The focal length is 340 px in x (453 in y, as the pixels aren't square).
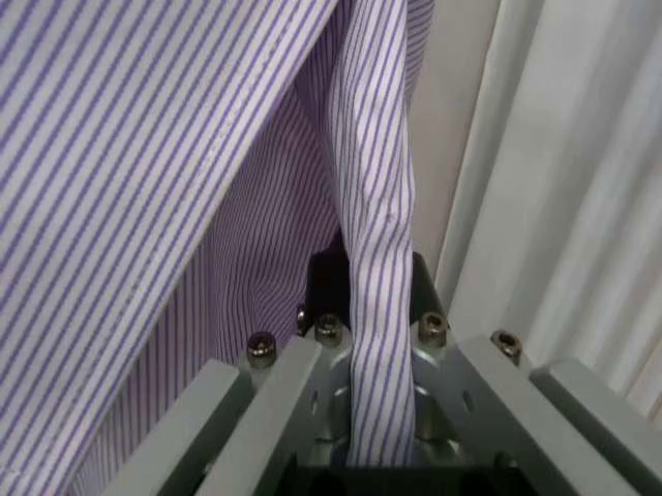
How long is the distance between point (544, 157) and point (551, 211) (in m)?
0.051

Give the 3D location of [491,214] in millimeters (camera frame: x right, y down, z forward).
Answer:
(228, -37, 465)

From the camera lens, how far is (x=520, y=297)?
17.88 inches

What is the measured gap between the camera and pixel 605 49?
357 millimetres

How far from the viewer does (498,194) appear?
17.97 inches

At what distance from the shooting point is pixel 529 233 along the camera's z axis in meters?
0.436

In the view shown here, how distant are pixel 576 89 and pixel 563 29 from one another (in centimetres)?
5.3

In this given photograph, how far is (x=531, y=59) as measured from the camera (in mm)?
403

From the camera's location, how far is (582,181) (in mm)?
387

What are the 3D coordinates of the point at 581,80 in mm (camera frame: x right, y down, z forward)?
(286, -144, 375)

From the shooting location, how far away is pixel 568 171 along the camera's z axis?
397 mm

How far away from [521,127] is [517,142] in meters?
0.014

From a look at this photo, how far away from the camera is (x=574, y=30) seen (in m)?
0.371

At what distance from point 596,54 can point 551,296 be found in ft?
0.704

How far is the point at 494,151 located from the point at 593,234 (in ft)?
0.447

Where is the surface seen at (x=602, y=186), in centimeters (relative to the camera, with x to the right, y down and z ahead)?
(30.8, -5.4, 37.3)

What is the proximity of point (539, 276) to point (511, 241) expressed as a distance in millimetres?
48

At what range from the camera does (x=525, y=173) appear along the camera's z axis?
42.9cm
